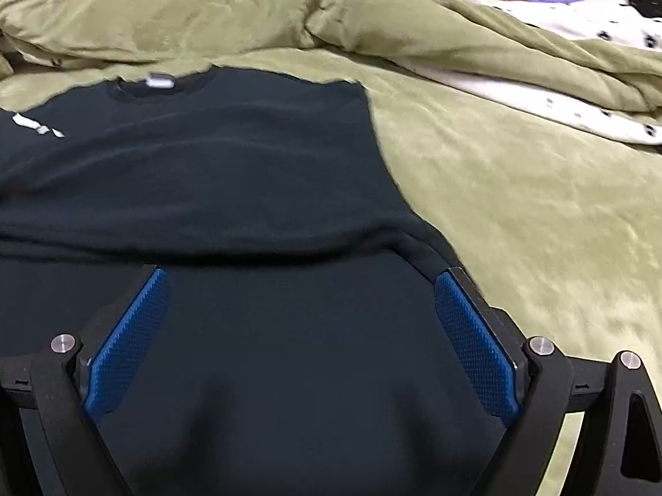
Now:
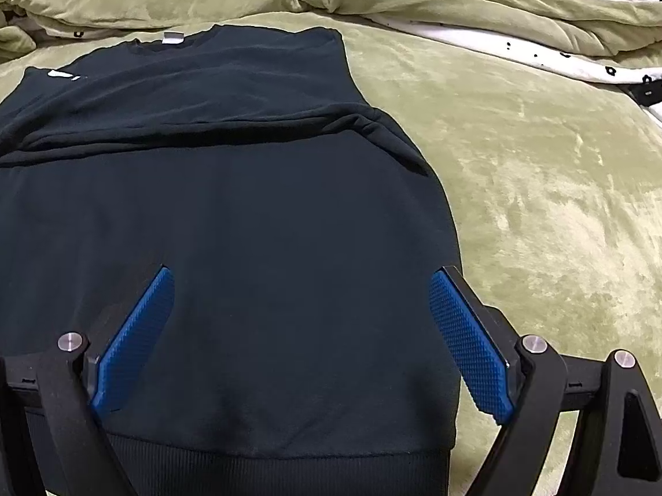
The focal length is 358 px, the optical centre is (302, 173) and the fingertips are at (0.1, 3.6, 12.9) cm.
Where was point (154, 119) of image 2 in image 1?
[128, 223]
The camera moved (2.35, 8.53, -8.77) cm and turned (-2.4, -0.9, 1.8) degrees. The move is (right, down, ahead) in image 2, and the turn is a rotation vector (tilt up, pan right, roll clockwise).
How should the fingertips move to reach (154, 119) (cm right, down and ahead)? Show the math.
Match in image 1: (128, 223)
Lens distortion: too large to triangulate
Depth by eye: about 33.3 cm
Right of the camera: about -14.8 cm
Down from the camera: about -5.5 cm
From the fingertips = (right, down, depth) - fingertips = (-14.8, -5.5, 33.3) - (0.1, 3.6, 12.9) = (-14.9, -9.1, 20.4) cm
Between the fingers? no
